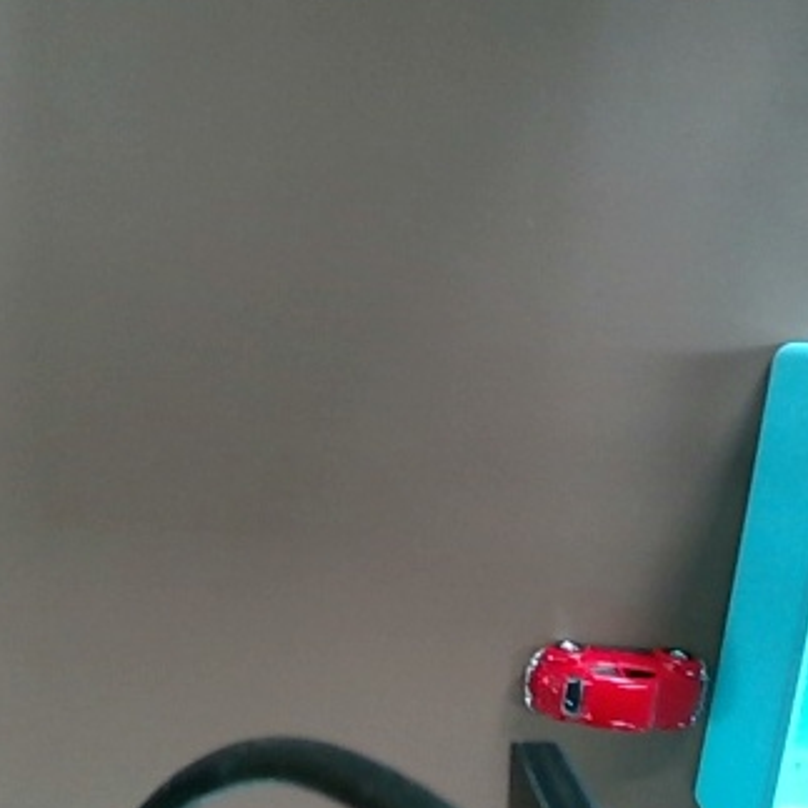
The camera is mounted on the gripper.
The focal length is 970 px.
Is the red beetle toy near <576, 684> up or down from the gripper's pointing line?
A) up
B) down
B)
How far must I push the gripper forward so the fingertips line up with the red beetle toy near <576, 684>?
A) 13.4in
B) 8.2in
A)
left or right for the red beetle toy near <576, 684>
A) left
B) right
B)
